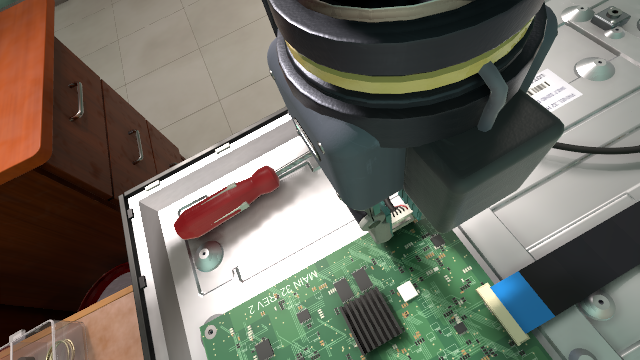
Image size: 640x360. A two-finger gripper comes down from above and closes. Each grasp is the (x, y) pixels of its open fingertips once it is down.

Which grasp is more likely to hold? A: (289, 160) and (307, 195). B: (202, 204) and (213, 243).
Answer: B

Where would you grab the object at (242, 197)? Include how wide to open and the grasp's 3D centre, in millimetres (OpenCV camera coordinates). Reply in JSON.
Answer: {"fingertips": [[241, 178], [260, 216]], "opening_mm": 43, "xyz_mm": [-59, 14, 268]}

